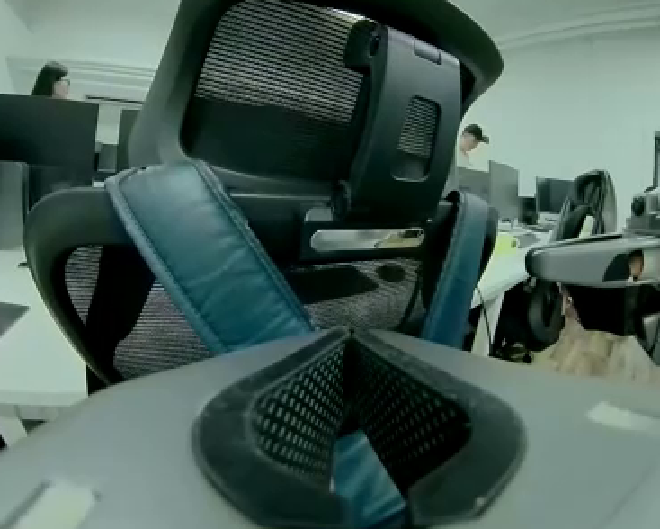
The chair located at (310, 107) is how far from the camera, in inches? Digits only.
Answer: 6.9
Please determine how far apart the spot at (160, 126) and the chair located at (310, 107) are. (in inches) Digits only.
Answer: 4.4
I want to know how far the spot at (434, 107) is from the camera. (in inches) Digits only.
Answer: 5.3
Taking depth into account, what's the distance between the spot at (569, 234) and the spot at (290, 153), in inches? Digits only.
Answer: 46.5
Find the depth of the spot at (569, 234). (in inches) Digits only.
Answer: 33.8
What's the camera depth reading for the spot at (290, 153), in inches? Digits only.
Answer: 7.7
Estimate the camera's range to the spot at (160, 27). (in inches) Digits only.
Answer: 71.9
